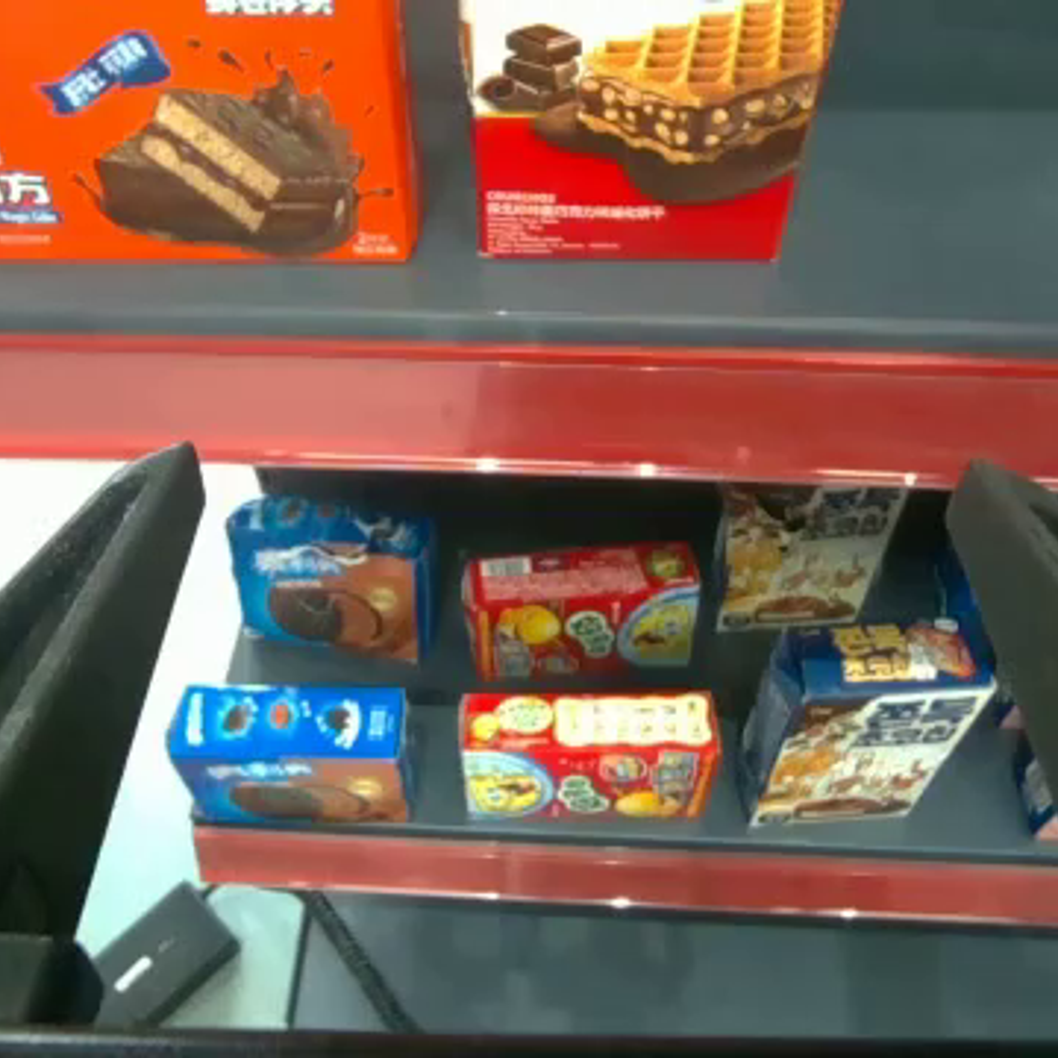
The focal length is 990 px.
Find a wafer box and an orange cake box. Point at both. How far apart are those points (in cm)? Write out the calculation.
Wafer box: pixel (648, 101), depth ≈ 26.6 cm
Orange cake box: pixel (130, 130), depth ≈ 27.8 cm
Gap in the image plane ≈ 14.4 cm
Depth gap = 27.8 - 26.6 = 1.2 cm
Straight-line distance = √(gap in the image plane² + depth gap²) = √(14.4² + 1.2²) = 14.4 cm
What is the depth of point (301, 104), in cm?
26.8
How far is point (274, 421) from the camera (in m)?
0.303
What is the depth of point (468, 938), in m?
0.941
